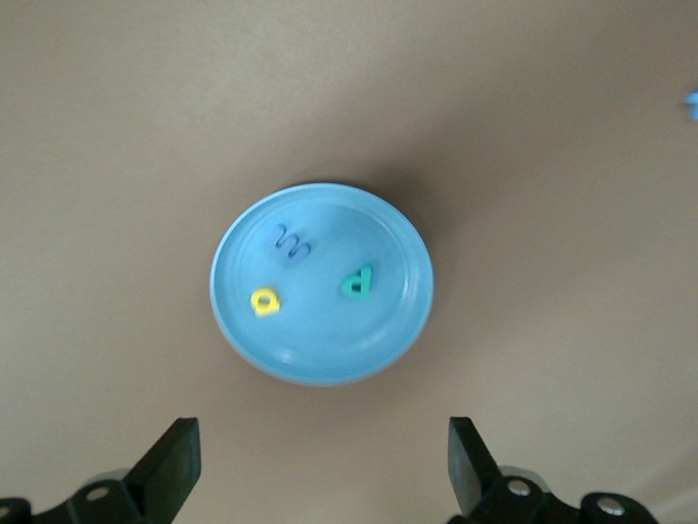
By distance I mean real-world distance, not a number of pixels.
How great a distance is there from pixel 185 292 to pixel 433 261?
0.236 meters

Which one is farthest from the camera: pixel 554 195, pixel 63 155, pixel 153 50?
pixel 554 195

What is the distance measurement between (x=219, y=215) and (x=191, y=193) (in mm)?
30

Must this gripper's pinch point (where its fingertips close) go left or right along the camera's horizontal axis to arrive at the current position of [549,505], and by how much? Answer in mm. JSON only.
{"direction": "right", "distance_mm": 57}

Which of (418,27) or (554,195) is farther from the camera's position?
(554,195)

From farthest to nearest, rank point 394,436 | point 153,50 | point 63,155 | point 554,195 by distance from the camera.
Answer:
point 394,436 > point 554,195 > point 63,155 > point 153,50

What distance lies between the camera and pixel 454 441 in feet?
0.462

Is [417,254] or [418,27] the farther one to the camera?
[417,254]

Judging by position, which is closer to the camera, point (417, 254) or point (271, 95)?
point (271, 95)

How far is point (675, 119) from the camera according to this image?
14.42 inches

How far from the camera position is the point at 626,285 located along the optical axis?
426mm

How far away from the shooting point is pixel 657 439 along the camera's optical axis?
51.1cm

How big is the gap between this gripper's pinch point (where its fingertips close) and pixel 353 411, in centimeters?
31.5

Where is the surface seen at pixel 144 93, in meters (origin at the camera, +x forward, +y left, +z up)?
(0.331, 0.164, 0.137)

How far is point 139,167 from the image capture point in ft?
1.156

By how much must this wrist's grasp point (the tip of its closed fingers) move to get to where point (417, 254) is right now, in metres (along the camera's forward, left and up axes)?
(0.213, -0.068, 0.073)

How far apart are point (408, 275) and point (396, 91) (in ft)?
0.524

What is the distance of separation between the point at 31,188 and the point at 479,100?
383mm

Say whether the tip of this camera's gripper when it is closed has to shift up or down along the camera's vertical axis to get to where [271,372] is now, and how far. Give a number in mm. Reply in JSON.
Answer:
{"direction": "down", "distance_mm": 48}

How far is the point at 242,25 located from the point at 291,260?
0.190 m

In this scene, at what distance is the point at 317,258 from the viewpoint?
1.266 ft

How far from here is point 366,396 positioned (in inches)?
18.02

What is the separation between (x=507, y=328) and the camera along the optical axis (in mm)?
436

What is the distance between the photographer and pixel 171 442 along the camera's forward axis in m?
0.129

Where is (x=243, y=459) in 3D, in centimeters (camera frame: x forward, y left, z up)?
(48.0, 12.4, -21.9)

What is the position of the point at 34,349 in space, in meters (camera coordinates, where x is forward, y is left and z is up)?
(0.410, 0.312, -0.081)

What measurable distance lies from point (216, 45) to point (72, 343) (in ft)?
1.019
